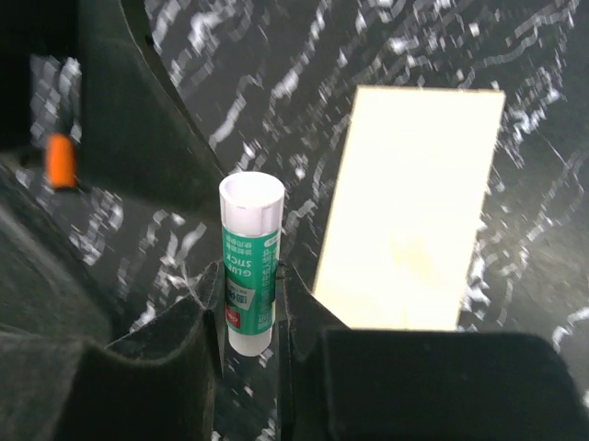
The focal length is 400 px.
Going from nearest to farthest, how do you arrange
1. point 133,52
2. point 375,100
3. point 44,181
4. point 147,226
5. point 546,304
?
point 133,52 → point 546,304 → point 375,100 → point 147,226 → point 44,181

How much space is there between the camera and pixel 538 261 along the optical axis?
27.8 centimetres

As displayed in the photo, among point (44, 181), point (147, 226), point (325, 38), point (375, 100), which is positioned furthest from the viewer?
point (44, 181)

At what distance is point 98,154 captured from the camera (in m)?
0.156

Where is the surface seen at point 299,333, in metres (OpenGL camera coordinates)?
(0.001, -0.023, -0.080)

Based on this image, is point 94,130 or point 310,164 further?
point 310,164

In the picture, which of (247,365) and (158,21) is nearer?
(247,365)

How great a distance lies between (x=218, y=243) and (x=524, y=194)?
0.253m

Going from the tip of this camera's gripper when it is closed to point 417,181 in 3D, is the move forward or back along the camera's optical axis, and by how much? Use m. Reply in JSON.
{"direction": "forward", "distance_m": 0.164}

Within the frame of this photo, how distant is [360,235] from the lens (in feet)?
1.063

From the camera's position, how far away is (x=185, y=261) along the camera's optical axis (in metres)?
0.387

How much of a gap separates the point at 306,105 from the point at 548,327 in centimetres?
25.1

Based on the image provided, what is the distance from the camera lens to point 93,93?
14.8cm

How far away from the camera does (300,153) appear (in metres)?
0.354

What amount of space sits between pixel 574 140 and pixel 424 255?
0.412 feet

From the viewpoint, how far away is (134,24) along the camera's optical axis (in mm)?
143

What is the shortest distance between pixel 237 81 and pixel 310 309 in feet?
1.102

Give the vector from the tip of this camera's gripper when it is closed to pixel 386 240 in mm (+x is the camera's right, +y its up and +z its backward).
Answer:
(87, 4, -167)

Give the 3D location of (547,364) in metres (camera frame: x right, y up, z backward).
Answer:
(0.021, -0.012, -0.033)

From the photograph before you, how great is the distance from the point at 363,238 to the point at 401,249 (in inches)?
1.20

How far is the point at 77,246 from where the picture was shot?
17.54 inches

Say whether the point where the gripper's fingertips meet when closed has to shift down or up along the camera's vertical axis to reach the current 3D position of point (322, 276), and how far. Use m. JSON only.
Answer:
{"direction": "down", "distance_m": 0.027}

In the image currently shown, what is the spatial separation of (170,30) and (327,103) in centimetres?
20.8

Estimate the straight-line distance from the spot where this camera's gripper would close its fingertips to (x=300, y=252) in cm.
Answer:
19.7

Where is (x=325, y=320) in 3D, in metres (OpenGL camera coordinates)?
(0.007, -0.022, -0.090)

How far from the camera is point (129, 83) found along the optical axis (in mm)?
143

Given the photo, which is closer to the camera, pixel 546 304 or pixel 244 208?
pixel 244 208
